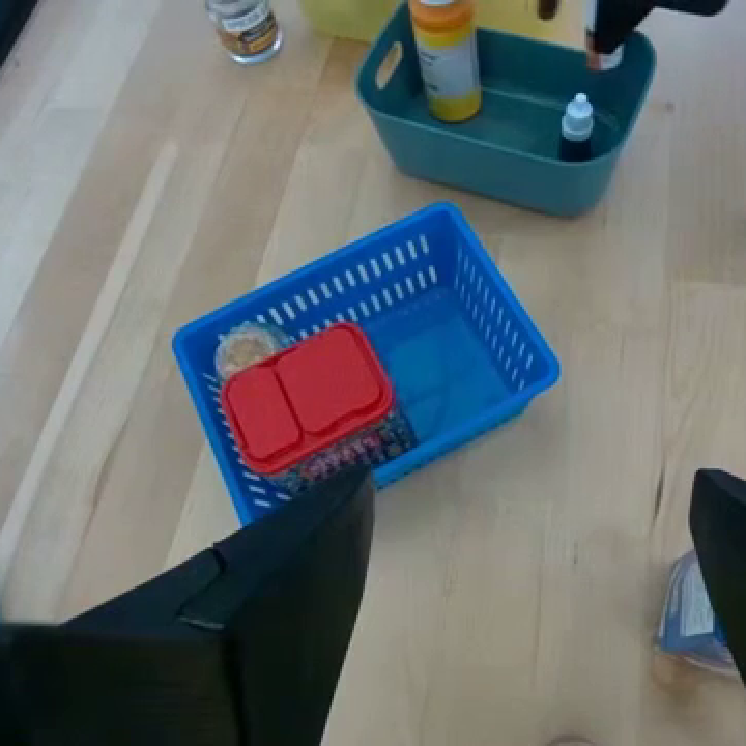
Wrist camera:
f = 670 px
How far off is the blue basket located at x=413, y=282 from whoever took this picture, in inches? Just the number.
14.4

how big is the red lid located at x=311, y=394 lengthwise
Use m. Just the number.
0.063

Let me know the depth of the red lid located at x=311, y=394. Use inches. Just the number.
10.7

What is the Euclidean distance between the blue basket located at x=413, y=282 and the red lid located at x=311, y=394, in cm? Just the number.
11.6

